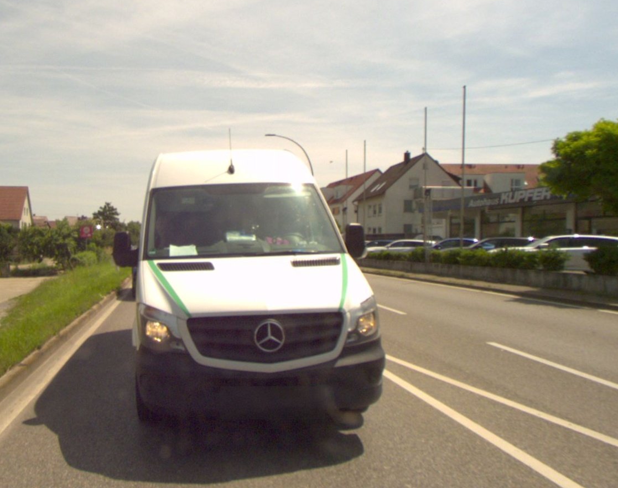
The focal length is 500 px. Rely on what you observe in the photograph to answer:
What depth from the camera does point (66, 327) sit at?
7.91 metres

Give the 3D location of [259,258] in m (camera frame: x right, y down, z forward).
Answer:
(-0.50, 0.13, 4.54)

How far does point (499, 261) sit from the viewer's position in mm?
18031

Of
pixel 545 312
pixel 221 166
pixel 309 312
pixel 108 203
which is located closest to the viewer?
pixel 309 312

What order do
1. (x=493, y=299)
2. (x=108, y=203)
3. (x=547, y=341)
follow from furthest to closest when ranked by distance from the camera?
(x=108, y=203) > (x=493, y=299) > (x=547, y=341)

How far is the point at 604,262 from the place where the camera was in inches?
547

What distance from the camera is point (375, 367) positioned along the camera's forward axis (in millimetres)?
3823

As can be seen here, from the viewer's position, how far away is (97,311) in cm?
1031

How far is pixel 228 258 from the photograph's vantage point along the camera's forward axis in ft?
14.6

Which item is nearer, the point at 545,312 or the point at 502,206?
the point at 545,312

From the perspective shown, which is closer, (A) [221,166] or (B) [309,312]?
(B) [309,312]

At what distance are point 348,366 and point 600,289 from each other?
12005mm

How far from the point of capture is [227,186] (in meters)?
5.04

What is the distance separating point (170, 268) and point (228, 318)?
103cm

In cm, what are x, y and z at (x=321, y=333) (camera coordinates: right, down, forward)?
(3, 62, 358)

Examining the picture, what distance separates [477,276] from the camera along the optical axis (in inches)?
749

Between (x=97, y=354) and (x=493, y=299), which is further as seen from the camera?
(x=493, y=299)

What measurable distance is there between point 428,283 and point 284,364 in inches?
638

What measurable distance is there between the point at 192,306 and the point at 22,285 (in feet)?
78.1

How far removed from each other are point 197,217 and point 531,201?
30.6 metres

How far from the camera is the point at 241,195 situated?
193 inches

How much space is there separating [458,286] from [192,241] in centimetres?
1319

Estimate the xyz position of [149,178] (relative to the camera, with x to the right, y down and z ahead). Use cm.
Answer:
(-171, -69, 506)
